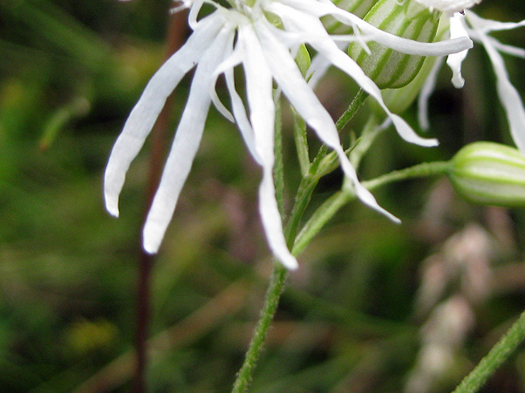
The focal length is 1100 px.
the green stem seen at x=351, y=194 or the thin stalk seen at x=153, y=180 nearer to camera the green stem
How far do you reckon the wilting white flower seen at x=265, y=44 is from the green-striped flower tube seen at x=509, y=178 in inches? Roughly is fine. 1 inch
